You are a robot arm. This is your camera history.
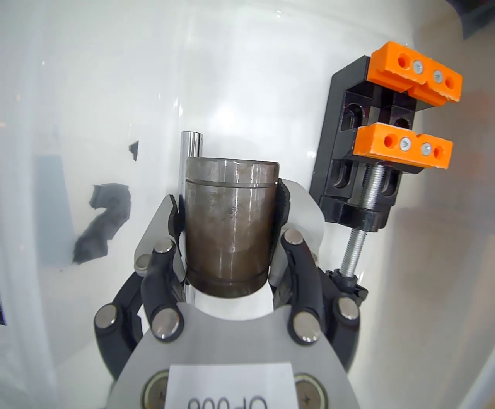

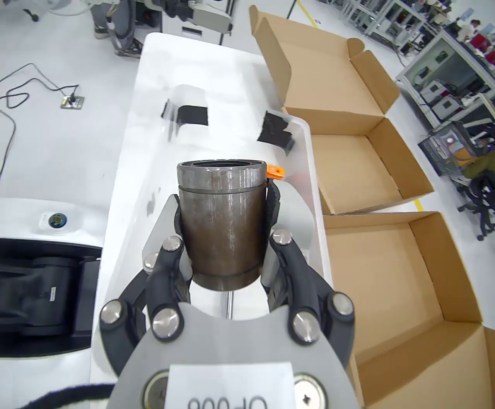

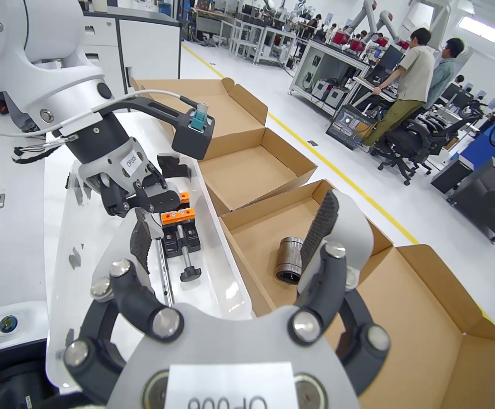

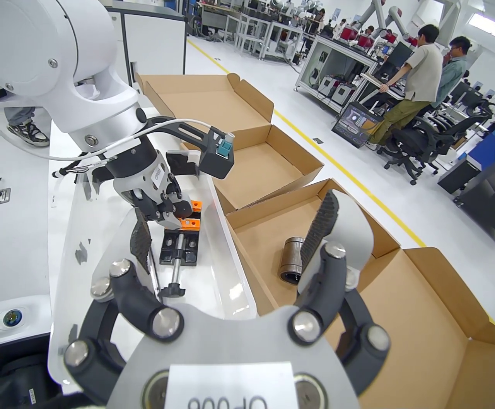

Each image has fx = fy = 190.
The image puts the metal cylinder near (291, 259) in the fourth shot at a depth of 31.6 cm.
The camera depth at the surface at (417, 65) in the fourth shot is 183.6 cm.
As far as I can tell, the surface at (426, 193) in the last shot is 223.0 cm from the camera.
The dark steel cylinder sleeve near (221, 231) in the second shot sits 9.7 cm from the camera.
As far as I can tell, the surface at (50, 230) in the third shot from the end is 49.4 cm from the camera.
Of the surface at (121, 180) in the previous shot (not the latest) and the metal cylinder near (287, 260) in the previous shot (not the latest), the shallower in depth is the surface at (121, 180) in the previous shot (not the latest).
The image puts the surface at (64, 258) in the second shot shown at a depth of 56.9 cm.
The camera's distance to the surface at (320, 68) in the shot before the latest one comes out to 308.3 cm.
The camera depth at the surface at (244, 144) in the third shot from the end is 36.0 cm.
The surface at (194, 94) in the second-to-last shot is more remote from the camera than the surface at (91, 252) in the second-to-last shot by 30.1 cm.
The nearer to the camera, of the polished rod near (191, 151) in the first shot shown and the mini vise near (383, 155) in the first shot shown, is the mini vise.
